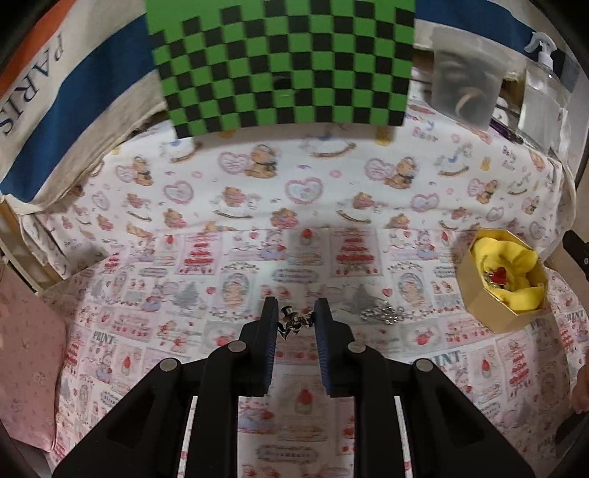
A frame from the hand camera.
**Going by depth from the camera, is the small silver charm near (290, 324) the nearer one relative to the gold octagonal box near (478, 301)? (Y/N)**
Y

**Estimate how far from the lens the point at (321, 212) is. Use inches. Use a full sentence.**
From the viewpoint of this photo, the point at (321, 212) is 9.3 in away.

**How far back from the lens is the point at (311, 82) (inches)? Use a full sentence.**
Seen from the camera, the point at (311, 82) lies at a depth of 4.6 in.

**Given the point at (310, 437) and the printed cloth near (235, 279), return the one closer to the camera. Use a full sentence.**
Out of the point at (310, 437) and the printed cloth near (235, 279), closest to the camera is the point at (310, 437).

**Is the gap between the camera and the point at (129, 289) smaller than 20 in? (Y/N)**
Y

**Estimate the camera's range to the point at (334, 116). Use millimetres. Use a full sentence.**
The camera sees the point at (334, 116) at a depth of 137 mm.

